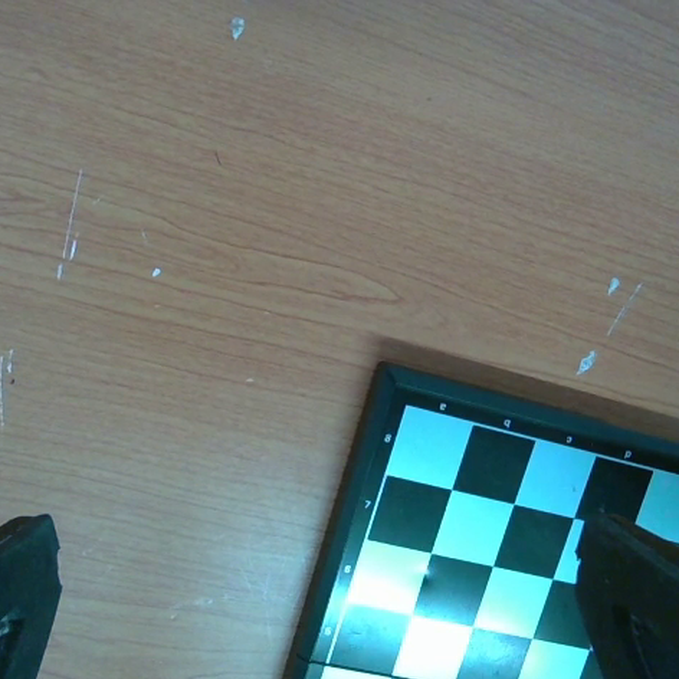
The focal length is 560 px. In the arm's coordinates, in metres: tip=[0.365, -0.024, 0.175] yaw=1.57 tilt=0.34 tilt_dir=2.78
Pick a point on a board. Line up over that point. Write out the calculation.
Board: at (442, 589)
Spot straight below the gripper: (273, 383)
Error right in the picture ≈ 0.077 m
Error up in the picture ≈ -0.096 m
Picture right, in the arm's axes = (cos(yaw), sin(yaw)) = (cos(1.57), sin(1.57)) = (0.001, 1.000)
Picture up, in the arm's axes = (-sin(yaw), cos(yaw)) = (-1.000, 0.001)
Move = error right × picture right + error up × picture up = 0.077 × (0.001, 1.000) + (-0.096) × (-1.000, 0.001) = (0.096, 0.077) m
New position = tip + move = (0.365, -0.024) + (0.096, 0.077) = (0.461, 0.053) m
Distance to move = √(0.096² + 0.077²) = 0.123 m
Lined up before moving (within 0.02 m)? 0.123 ≥ 0.02, so no
